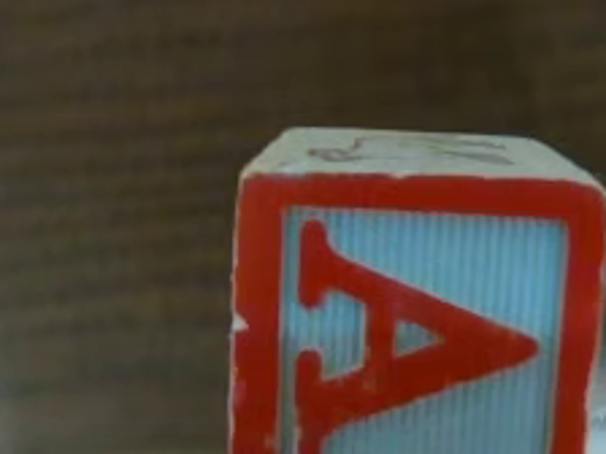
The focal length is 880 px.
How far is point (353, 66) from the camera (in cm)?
9.7
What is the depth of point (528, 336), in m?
0.068
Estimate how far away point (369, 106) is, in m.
0.098
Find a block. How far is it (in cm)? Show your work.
Location: (417, 236)
Endpoints: (237, 316), (599, 334)
Apparent size = √((599 - 237)² + (334 - 316)²) = 362 px
Real size ≈ 2.8 cm
Distance from the camera = focal length · real size / apparent size = 880 · 2.8 / 362 = 6.8 cm
